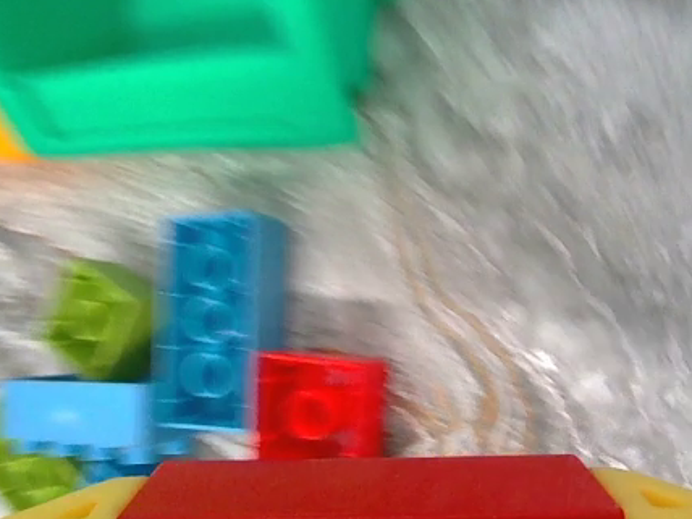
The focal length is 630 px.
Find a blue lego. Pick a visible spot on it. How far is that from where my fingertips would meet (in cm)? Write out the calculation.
Where the fingertips would meet: at (366, 509), depth: about 9.3 cm
Blue lego: at (222, 277), depth: about 18.9 cm
Ahead = object depth - fingertip depth = 18.9 - 9.3 = 9.6 cm
Right of the fingertips: about -4.2 cm
Down from the fingertips: about -3.3 cm
Total distance = sqrt(ahead^2 + right^2 + down^2) = sqrt(9.6^2 + (-4.2)^2 + (-3.3)^2) = 11.0 cm
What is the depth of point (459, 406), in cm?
17.7
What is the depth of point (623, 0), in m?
0.167
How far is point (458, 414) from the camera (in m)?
0.177
